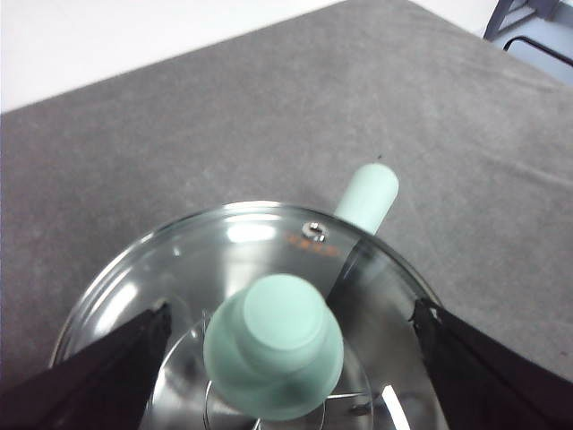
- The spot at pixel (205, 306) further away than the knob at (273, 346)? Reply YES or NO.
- YES
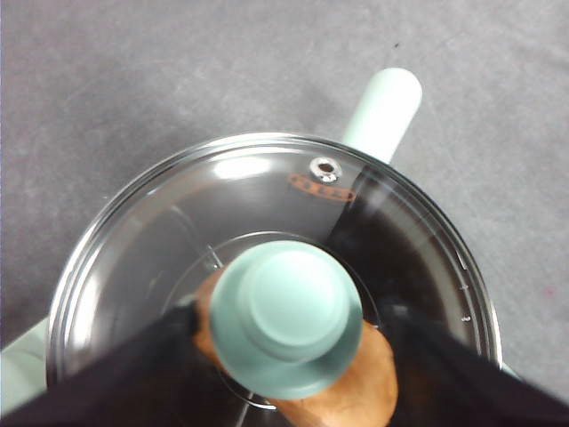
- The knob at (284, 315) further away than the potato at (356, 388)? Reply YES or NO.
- NO
